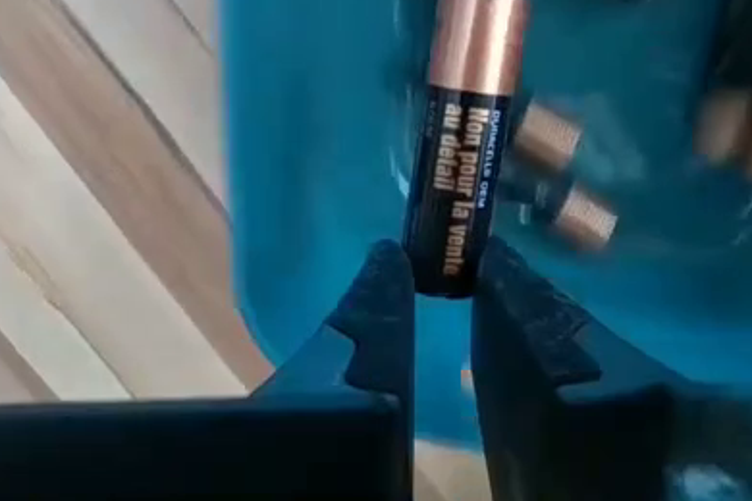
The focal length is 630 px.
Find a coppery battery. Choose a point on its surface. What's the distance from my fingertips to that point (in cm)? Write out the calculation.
Where the fingertips would meet: at (440, 269), depth ≈ 10.9 cm
Coppery battery: at (481, 14), depth ≈ 8.7 cm
Forward = object depth − fingertip depth = 8.7 − 10.9 = -2.2 cm
Right of the fingertips ≈ 0.3 cm
Down from the fingertips ≈ -3.9 cm
Straight-line distance = √(forward² + right² + down²) = √((-2.2)² + 0.3² + (-3.9)²) = 4.5 cm
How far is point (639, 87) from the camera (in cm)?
17.4
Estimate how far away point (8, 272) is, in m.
0.26
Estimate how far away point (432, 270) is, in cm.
9.3
